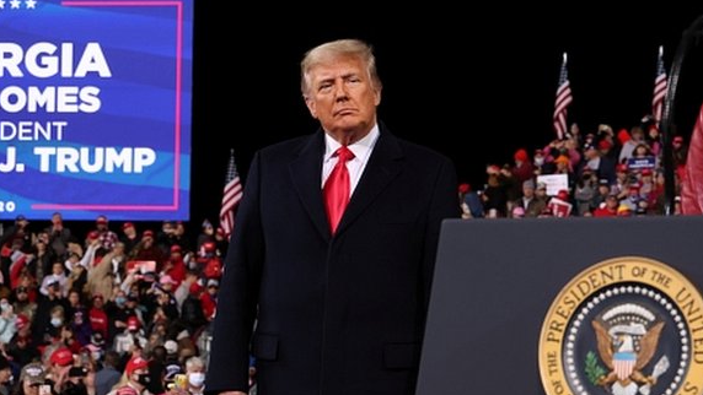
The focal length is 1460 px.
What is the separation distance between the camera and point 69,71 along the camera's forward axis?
801 inches

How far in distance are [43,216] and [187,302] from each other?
444 cm

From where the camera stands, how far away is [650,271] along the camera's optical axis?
1.54 m

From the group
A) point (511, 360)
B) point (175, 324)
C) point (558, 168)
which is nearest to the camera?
point (511, 360)

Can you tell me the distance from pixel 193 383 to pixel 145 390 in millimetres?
441

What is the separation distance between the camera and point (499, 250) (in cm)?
169

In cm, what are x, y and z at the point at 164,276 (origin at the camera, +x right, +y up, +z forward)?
(-235, -99, 1830)

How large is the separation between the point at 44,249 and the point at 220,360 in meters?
16.5

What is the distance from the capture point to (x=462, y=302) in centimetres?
170

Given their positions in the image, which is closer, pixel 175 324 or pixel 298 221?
pixel 298 221

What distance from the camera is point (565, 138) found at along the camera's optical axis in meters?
22.9

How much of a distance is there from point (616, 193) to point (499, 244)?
16.6 meters

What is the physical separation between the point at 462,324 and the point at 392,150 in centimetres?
158

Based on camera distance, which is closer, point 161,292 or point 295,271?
point 295,271

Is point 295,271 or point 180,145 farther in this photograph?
point 180,145

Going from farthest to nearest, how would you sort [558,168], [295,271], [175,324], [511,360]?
[558,168] > [175,324] > [295,271] > [511,360]

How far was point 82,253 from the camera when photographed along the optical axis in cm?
1981

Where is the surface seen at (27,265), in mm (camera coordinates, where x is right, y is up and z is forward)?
(-4223, -890, 19046)

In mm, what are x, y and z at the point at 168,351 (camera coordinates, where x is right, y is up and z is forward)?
(-1788, -1511, 14278)

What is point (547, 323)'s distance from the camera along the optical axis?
1.59 metres

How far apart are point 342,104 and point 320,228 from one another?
299 millimetres

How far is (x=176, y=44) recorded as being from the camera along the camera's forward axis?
788 inches

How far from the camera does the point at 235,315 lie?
10.5 ft
